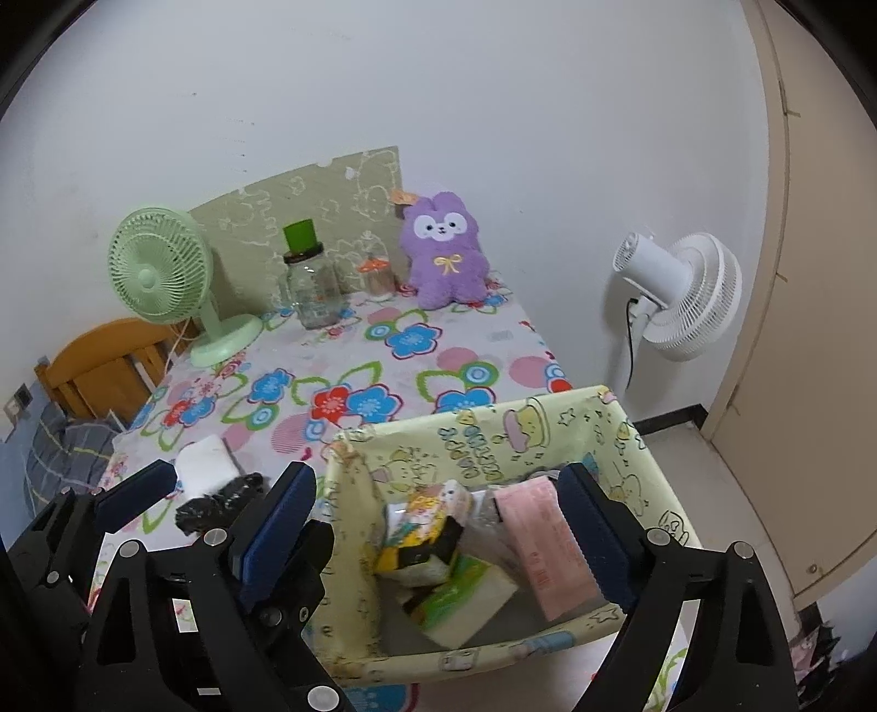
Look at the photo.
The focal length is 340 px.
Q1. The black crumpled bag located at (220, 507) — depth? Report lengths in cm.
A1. 25.9cm, roughly.

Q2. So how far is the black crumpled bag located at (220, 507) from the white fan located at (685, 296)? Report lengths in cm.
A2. About 79.6cm.

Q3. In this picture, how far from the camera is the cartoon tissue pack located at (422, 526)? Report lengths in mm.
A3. Close to 211mm.

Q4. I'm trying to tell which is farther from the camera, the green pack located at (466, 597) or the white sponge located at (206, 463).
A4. It's the white sponge.

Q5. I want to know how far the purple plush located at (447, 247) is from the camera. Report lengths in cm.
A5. It's 53.5cm away.

